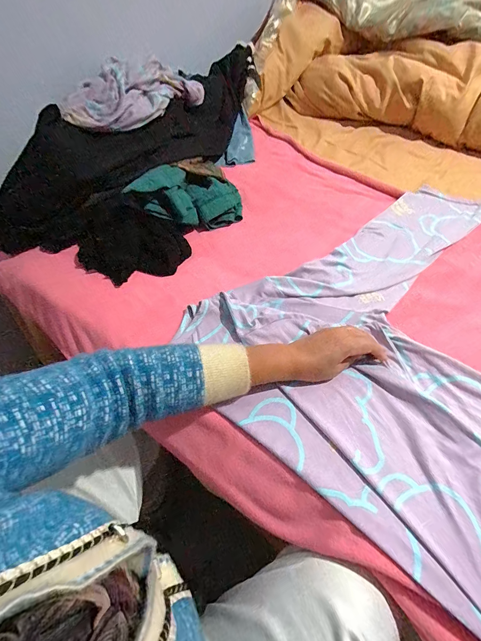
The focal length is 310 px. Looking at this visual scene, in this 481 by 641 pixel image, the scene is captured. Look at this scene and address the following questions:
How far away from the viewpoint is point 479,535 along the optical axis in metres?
0.35

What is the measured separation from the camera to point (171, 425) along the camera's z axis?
47.8 centimetres

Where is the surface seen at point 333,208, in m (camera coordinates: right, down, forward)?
(0.200, -0.241, 0.676)

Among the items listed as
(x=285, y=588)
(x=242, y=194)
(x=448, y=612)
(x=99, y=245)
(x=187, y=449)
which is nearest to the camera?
(x=448, y=612)

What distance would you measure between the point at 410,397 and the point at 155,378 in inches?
13.48

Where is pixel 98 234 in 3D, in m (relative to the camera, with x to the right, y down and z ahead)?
(-0.277, -0.167, 0.612)

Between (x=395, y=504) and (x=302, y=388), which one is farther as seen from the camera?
(x=302, y=388)

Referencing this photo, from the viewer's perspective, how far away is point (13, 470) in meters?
0.25

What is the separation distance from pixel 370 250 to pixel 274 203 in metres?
0.23

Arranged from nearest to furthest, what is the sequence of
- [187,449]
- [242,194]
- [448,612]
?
[448,612]
[187,449]
[242,194]

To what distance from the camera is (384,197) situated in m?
0.70

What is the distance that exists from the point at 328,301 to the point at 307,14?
80.8 centimetres

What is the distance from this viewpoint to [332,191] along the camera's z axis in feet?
2.34

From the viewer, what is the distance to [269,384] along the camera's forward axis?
1.459ft

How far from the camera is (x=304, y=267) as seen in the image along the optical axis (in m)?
0.56

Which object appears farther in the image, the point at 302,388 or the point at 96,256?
the point at 96,256

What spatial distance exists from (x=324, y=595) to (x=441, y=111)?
0.99m

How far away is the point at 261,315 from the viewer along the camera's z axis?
1.669ft

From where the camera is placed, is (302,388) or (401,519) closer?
(401,519)

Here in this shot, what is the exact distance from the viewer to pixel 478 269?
562 mm

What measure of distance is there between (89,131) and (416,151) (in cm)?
76.4

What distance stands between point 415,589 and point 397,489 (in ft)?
0.30

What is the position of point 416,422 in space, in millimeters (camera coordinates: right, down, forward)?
(233, 135, 415)
